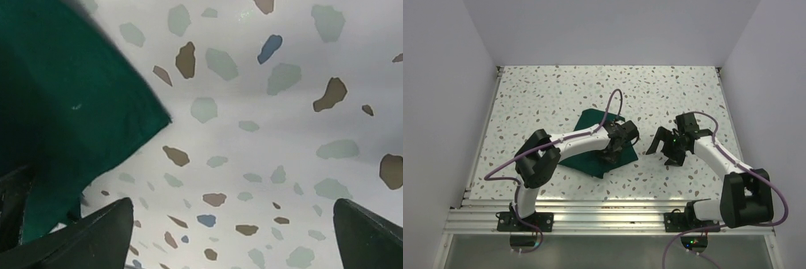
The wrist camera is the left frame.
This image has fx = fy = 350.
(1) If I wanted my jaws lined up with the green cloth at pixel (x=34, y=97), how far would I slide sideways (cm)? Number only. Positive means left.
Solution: 12.9
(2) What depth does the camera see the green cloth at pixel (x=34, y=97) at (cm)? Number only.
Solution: 22.3
